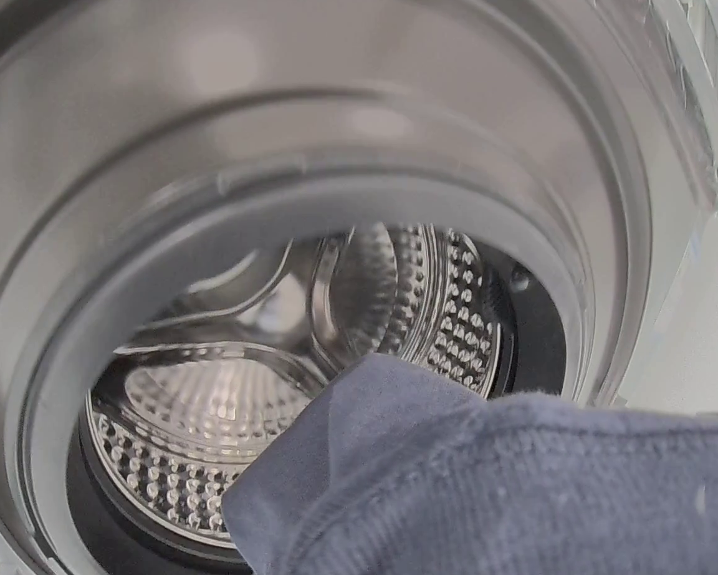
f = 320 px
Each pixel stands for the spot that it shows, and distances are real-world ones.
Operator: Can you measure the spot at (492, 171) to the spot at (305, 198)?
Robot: 6.8cm
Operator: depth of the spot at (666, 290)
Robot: 20.9cm
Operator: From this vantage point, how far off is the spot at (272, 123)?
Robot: 8.0cm
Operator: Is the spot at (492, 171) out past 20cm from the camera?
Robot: No
